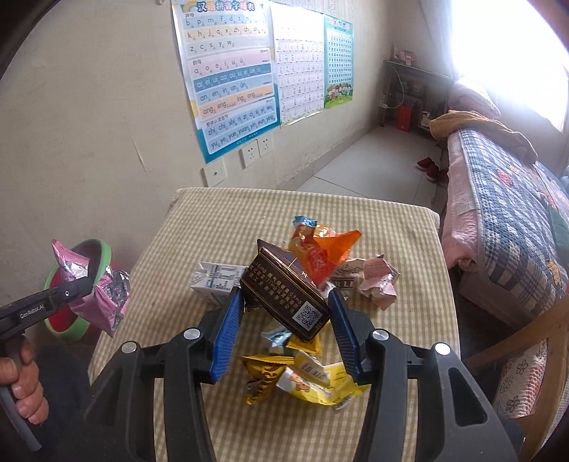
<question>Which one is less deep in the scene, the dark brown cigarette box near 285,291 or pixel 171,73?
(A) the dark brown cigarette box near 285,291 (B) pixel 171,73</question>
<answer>A</answer>
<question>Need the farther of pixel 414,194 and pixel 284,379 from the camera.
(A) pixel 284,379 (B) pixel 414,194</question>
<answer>B</answer>
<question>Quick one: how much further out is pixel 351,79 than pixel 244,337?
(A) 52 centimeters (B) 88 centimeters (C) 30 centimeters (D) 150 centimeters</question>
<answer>B</answer>
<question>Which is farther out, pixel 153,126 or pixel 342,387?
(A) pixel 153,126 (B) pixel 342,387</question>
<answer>A</answer>
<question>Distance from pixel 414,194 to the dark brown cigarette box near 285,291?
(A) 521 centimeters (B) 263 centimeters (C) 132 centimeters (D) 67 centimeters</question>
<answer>C</answer>
